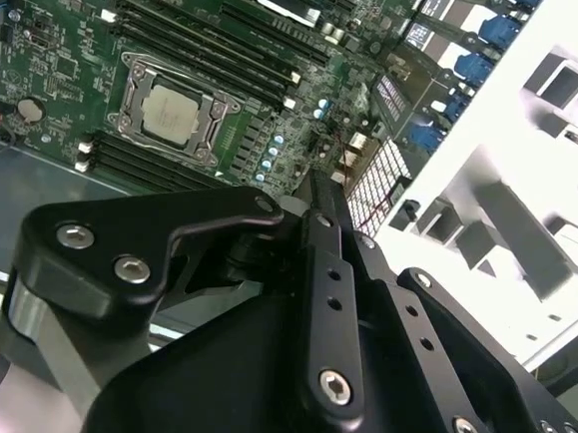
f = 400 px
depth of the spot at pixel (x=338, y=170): 34.2 cm
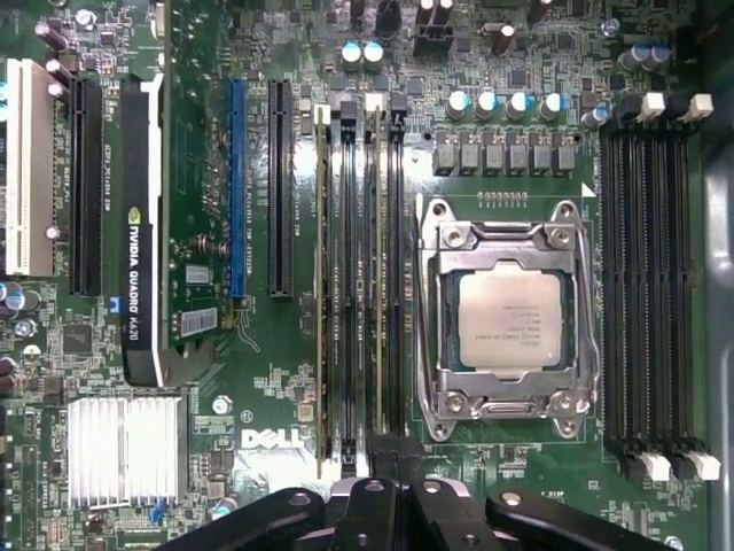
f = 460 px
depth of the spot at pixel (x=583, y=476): 19.6 cm
